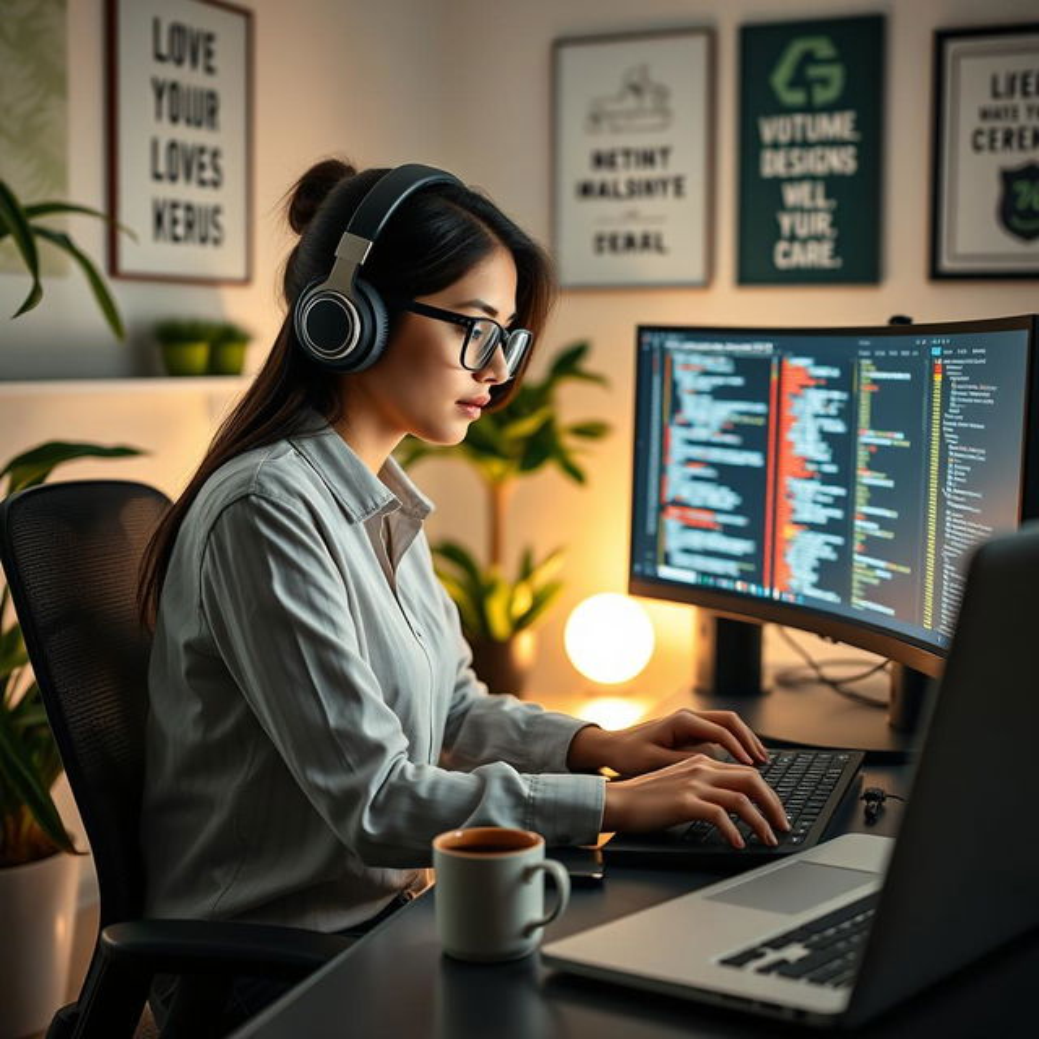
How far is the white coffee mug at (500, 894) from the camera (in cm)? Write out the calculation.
Endpoints: (434, 894), (570, 894)
Real size ≈ 8.9 cm
Size in the image = 570 - 434 = 136 px
Focal length ≈ 1450 px
Distance from the camera = focal length · real size / size in the image = 1450 · 8.9 / 136 = 94.9 cm
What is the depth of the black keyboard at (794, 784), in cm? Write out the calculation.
Endpoints: (667, 834), (861, 755)
Real size ≈ 19.1 cm
Size in the image = √((861 - 667)² + (834 - 755)²) = 209 px
Distance from the camera = focal length · real size / size in the image = 1450 · 19.1 / 209 = 132.5 cm
